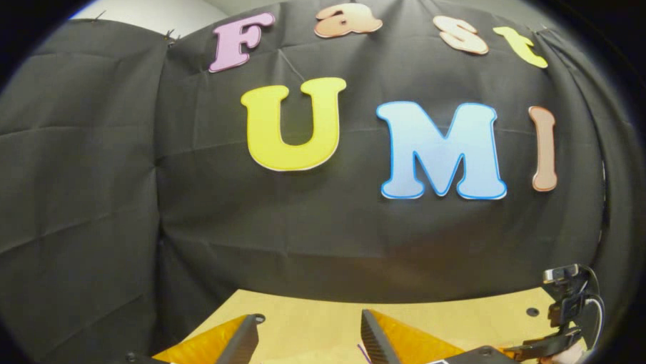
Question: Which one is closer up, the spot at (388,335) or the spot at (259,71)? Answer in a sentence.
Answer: That's the spot at (388,335).

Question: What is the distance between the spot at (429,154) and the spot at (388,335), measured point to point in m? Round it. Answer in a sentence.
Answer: My estimate is 0.68 m.

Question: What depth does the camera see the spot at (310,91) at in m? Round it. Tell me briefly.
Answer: 0.81 m, roughly.

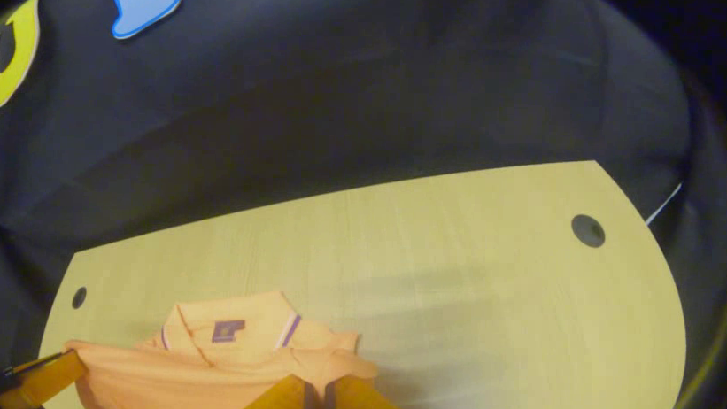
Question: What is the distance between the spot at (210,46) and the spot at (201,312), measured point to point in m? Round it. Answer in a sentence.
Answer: My estimate is 0.39 m.

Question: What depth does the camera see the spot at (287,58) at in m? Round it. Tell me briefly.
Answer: 0.29 m, roughly.

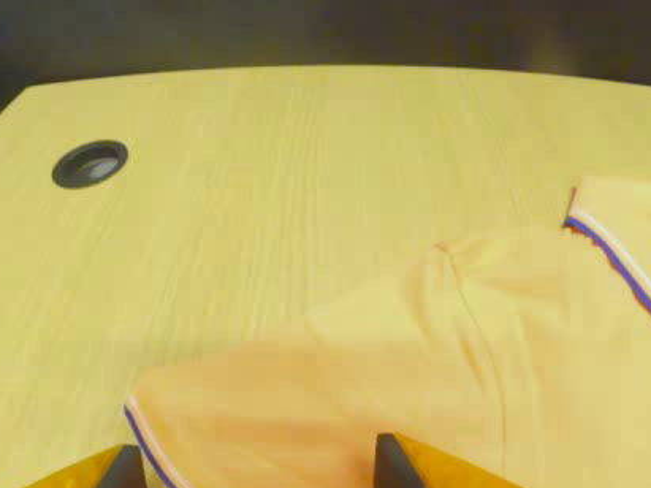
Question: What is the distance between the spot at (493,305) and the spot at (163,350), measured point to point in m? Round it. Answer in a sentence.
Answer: My estimate is 0.16 m.

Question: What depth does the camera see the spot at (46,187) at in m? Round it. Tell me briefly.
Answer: 0.32 m, roughly.

